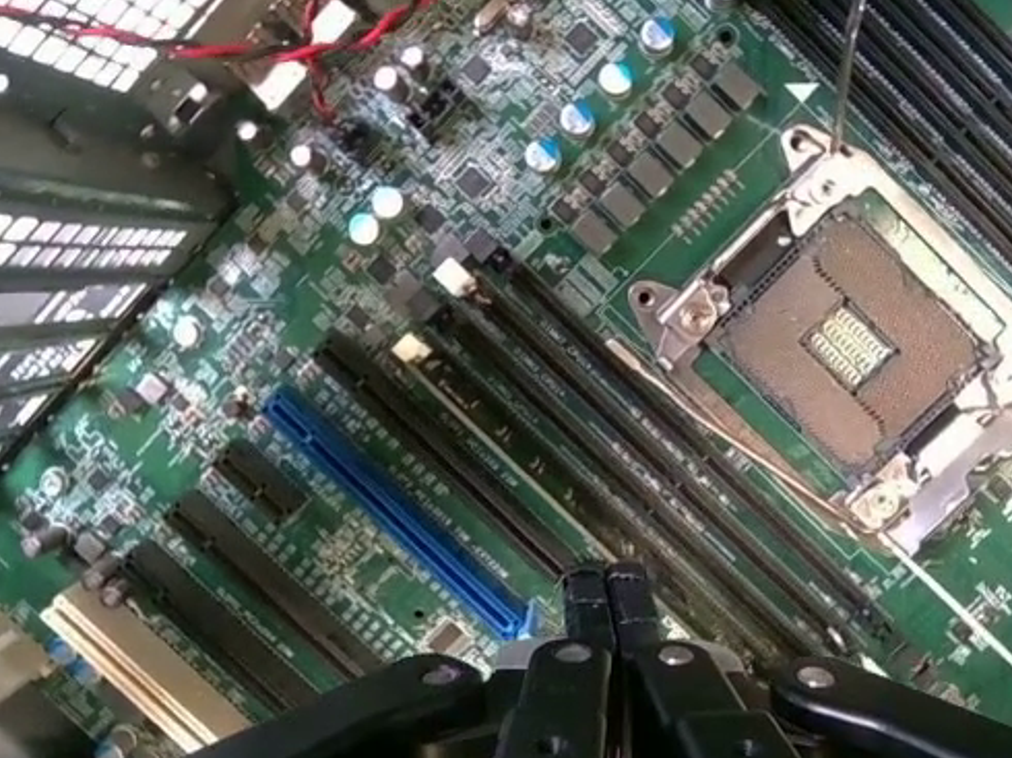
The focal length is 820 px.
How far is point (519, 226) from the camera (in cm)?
21.4
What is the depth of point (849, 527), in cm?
21.4
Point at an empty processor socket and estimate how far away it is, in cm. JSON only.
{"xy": [845, 333], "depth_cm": 21.2}
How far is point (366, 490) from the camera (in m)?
0.213
